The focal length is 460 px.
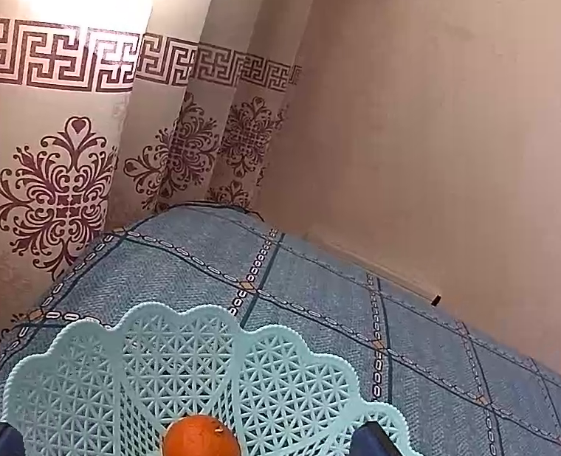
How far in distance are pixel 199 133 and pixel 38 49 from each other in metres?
0.33

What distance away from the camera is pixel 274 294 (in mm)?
399

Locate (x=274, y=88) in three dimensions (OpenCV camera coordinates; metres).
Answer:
(-0.002, -0.247, 0.782)

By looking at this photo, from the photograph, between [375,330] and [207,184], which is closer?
[375,330]

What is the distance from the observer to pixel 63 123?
0.31 meters

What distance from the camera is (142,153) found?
0.47 metres

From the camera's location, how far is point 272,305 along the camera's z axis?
379 millimetres

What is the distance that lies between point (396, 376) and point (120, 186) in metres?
0.34

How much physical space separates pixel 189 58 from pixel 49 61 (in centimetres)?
18.7

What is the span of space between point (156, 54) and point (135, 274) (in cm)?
23.0

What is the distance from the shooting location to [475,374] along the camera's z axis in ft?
1.41

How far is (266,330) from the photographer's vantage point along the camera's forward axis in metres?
0.26

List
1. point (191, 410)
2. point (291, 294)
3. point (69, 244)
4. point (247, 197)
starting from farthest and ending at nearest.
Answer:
point (247, 197) > point (291, 294) > point (69, 244) > point (191, 410)

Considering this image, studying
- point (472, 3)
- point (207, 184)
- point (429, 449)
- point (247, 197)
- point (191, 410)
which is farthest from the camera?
point (472, 3)

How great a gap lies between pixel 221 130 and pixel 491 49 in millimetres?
819

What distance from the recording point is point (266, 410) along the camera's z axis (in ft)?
0.82

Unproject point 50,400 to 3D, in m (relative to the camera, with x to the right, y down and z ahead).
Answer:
(-0.103, 0.077, 0.175)

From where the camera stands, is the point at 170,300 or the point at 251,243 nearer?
the point at 170,300

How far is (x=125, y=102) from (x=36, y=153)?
82mm

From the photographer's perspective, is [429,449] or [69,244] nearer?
[429,449]

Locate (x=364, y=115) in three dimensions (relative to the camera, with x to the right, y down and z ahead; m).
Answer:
(0.221, -0.291, 1.137)

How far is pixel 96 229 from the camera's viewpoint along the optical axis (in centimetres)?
38.1

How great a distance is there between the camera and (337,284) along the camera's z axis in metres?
0.47
